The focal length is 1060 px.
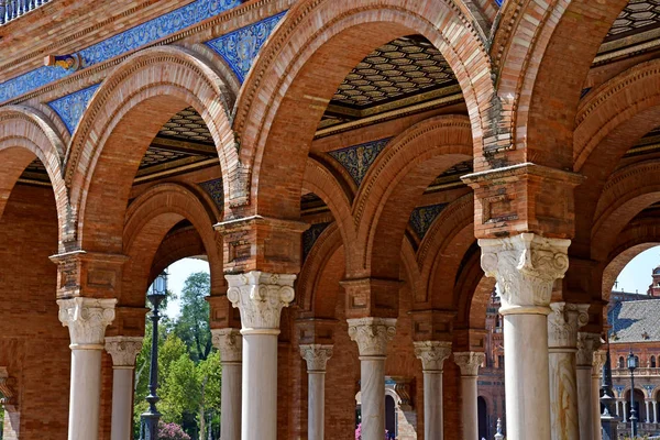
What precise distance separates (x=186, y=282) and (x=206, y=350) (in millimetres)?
6499

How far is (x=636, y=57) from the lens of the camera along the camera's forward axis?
10.2m

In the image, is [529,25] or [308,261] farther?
[308,261]

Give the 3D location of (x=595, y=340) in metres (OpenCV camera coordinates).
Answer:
(2.94, 1.33, 11.73)

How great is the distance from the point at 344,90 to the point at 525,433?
614 centimetres

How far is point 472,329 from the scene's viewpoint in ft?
58.1

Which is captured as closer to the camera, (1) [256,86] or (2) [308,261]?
(1) [256,86]

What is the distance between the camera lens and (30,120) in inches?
482

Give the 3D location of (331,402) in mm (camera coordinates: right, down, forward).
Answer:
(30, 3308, 19281)

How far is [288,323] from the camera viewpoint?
18719mm

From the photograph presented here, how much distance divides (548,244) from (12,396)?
36.3 ft

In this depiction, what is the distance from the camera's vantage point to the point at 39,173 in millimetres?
16172

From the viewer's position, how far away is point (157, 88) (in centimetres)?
1025

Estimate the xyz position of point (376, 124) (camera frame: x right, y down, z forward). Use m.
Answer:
(0.56, -1.15, 12.80)

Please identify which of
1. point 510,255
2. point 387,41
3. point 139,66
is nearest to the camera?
point 510,255

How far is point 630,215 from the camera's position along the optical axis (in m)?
14.2

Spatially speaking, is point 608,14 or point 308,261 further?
point 308,261

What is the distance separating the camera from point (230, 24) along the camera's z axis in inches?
380

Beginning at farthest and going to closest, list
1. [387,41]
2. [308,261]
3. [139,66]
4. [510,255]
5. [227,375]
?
[308,261]
[227,375]
[139,66]
[387,41]
[510,255]

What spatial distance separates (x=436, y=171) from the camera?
12.6m

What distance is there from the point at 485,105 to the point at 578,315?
12.5 feet

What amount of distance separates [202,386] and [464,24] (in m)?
35.7

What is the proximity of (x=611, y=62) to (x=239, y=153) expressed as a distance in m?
3.79
